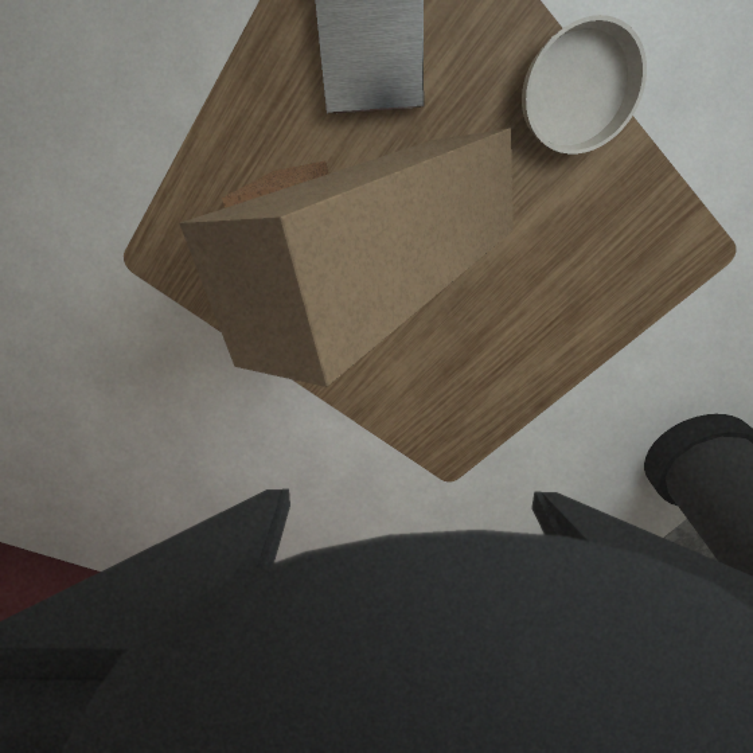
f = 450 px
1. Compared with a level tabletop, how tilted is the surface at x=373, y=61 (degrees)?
0
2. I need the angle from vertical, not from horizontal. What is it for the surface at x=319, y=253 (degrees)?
33
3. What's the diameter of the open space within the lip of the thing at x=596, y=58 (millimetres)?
59
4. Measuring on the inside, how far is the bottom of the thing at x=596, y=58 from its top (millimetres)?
14
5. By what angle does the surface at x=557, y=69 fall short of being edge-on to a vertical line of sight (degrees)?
90
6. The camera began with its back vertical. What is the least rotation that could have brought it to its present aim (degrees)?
59
